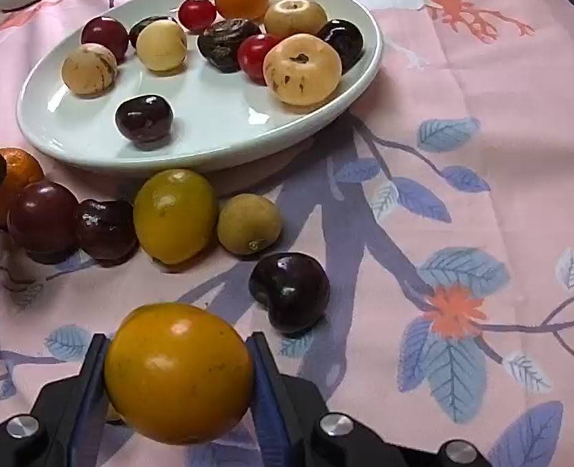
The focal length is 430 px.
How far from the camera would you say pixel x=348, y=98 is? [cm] About 20.8 centimetres from the camera.
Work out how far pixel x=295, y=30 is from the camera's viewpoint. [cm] It's 26.9 centimetres away.
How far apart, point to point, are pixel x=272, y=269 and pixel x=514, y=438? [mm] approx 117 millimetres
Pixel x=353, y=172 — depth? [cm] Its depth is about 22.2 centimetres.
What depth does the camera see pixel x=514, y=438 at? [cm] Pixel x=514, y=438 sits about 13.0 centimetres away.
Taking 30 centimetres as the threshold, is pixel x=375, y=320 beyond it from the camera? no
